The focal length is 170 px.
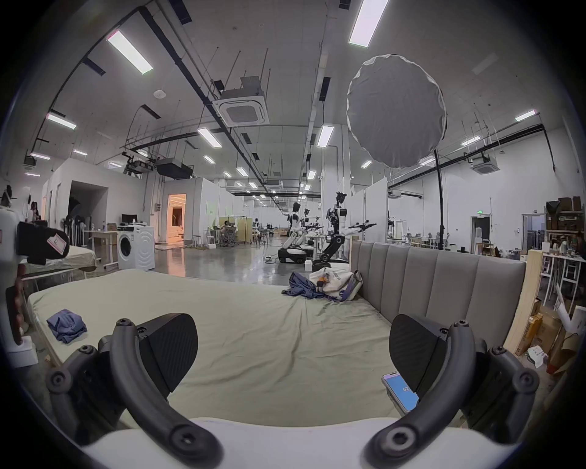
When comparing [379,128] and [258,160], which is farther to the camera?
[258,160]

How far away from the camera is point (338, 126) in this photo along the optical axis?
6085 millimetres

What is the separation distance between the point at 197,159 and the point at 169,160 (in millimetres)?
1594

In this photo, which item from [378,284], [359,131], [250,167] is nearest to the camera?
[378,284]

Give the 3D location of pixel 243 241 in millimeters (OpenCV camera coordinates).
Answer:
(-2139, 304, 7270)

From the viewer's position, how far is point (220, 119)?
363.6 cm

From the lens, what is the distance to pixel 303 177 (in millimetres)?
7947

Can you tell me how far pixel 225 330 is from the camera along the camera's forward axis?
589 millimetres

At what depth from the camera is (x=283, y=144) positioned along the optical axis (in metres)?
6.955

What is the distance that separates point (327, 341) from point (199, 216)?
723.6cm

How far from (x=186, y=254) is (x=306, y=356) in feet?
17.915

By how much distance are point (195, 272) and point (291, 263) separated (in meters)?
2.298

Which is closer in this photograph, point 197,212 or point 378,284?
point 378,284

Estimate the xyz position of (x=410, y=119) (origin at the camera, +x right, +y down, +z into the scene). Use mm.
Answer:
(747, -735, 780)

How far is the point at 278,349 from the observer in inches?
20.03

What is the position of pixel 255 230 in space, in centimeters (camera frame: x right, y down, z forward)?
(-161.6, -16.7, 730.0)

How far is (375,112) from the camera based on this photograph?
0.960m

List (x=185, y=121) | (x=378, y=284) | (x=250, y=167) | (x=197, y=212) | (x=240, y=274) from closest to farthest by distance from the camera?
(x=378, y=284) < (x=240, y=274) < (x=185, y=121) < (x=197, y=212) < (x=250, y=167)

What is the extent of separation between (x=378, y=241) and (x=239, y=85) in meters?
5.716

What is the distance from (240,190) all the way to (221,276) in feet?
18.706

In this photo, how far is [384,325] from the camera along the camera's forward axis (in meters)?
0.632

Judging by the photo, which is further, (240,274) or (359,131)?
(240,274)

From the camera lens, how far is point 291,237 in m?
4.503
